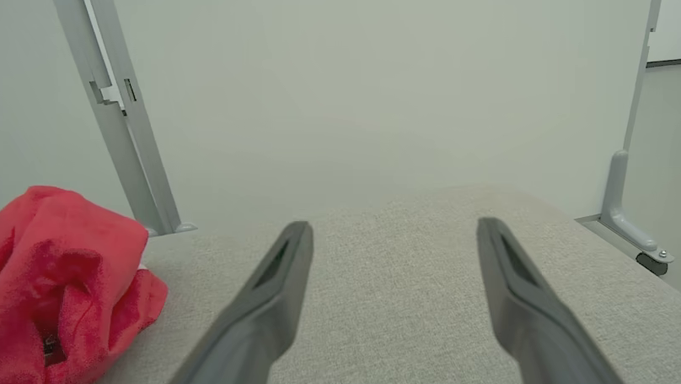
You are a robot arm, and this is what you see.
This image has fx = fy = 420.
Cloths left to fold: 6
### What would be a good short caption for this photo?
Gripper beside a crumpled red cloth

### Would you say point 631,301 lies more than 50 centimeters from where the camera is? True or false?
False.

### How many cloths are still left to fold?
6 cloths

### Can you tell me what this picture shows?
Two grey gripper fingers reach over a beige, fabric-like surface with a crumpled red plush cloth at the left and pale panels behind.

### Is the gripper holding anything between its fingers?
No, nothing.

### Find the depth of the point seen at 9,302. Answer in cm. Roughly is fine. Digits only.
25

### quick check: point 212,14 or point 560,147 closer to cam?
point 212,14

